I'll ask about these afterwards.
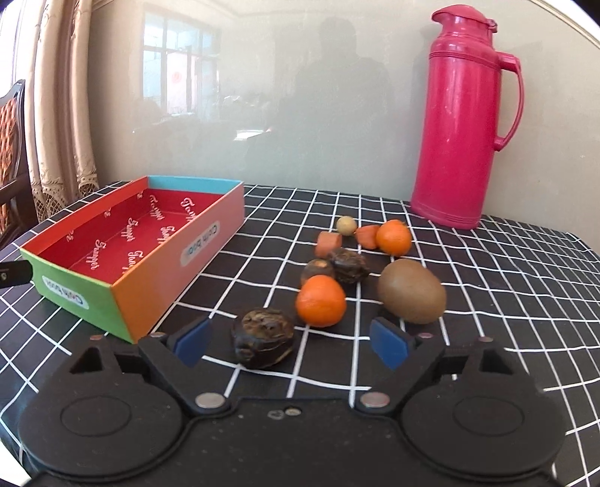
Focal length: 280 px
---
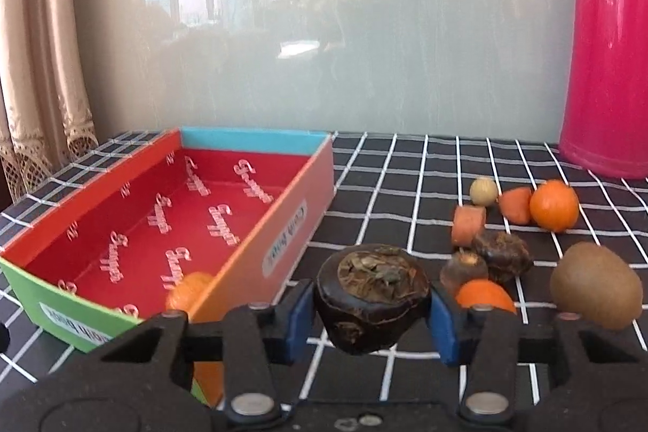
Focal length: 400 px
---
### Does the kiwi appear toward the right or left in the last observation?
right

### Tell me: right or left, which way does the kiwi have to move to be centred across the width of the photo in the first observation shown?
left

